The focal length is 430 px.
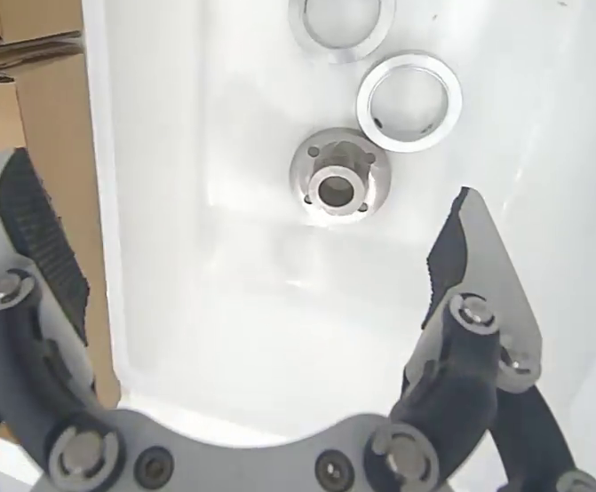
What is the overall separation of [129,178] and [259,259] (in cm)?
10.3

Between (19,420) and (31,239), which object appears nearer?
(19,420)

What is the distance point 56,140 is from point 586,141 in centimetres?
27.7

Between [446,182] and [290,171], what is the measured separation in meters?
0.086

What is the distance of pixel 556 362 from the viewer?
296 millimetres

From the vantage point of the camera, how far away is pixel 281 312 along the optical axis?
310 millimetres

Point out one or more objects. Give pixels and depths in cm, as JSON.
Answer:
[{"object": "round flanged metal hub", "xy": [341, 178], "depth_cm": 22.9}]

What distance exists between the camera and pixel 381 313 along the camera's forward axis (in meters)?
0.295

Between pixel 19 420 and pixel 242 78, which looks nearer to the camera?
pixel 19 420

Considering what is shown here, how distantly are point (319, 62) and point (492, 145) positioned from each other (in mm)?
99

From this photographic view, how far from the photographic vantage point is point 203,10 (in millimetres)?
207

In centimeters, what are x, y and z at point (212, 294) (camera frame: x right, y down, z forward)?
(-6.2, 3.5, 31.3)

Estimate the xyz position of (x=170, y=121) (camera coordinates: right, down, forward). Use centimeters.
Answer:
(-7.7, -7.5, 24.5)

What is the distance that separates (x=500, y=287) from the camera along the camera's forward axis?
0.324ft

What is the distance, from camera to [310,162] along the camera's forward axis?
0.231m

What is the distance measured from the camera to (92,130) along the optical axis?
24.9 centimetres

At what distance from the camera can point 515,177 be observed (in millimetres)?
232
